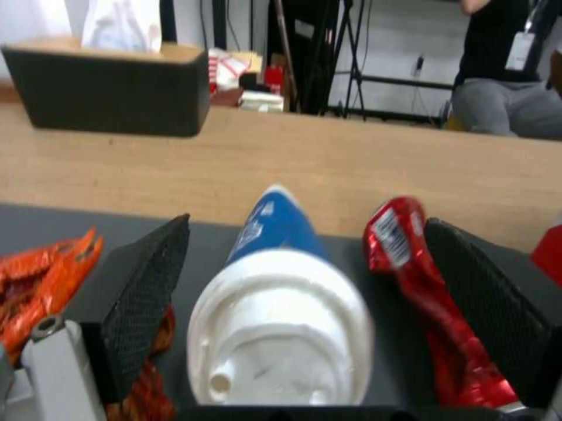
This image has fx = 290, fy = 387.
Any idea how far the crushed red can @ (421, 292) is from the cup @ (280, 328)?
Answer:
11.4 centimeters.
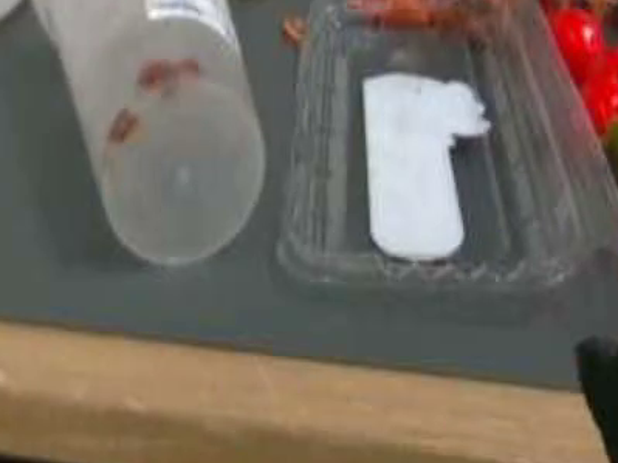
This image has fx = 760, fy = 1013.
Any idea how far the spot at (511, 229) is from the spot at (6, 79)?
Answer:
24.0 centimeters.
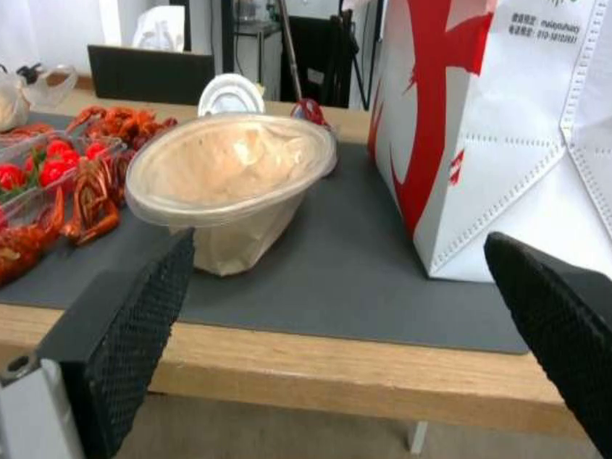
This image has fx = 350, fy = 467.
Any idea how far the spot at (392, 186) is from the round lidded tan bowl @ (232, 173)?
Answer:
17.5 centimeters.
